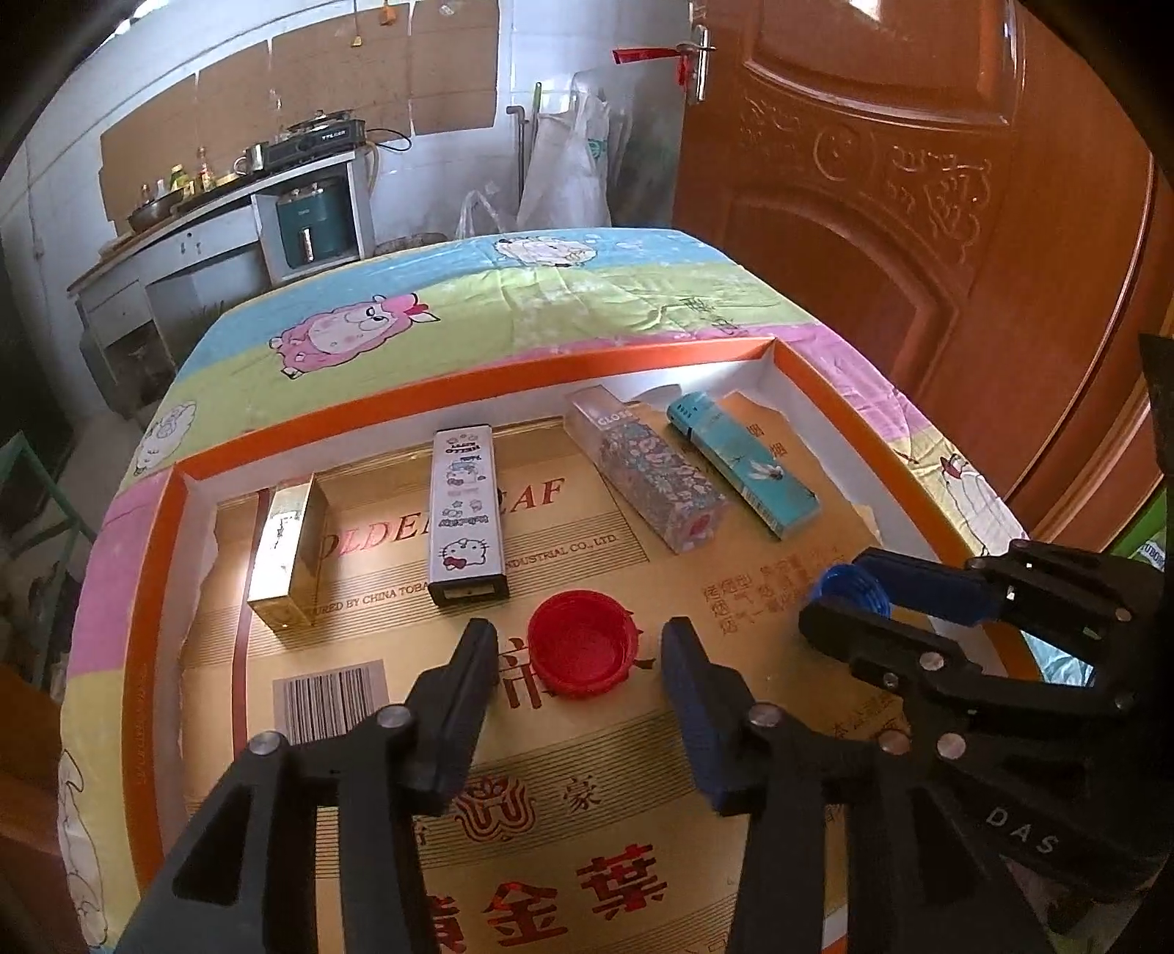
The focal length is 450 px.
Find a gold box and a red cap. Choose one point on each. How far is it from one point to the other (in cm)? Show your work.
Gold box: at (283, 588), depth ≈ 11.8 cm
Red cap: at (585, 637), depth ≈ 13.0 cm
Offset in the image plane ≈ 9.6 cm
Depth offset = 13.0 - 11.8 = 1.2 cm
Straight-line distance = √(offset in the image plane² + depth offset²) = √(9.6² + 1.2²) = 9.7 cm
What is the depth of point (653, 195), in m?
1.148
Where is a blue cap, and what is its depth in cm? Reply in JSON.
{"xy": [841, 581], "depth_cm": 13.6}
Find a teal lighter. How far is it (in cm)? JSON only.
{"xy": [776, 494], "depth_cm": 16.3}
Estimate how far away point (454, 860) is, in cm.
9.0
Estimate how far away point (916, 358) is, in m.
0.433
